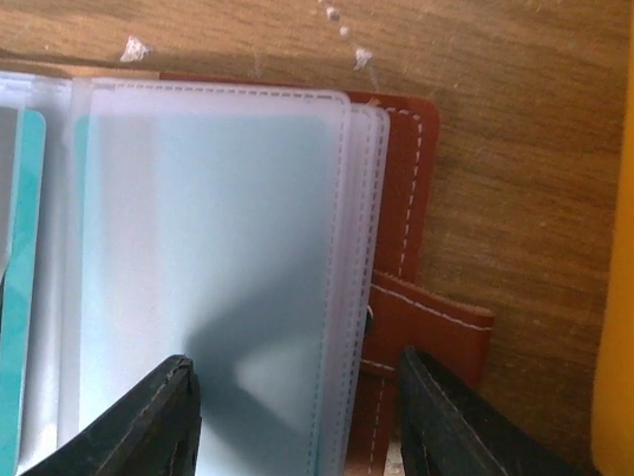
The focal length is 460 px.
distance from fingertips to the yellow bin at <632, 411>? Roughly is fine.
6 centimeters.
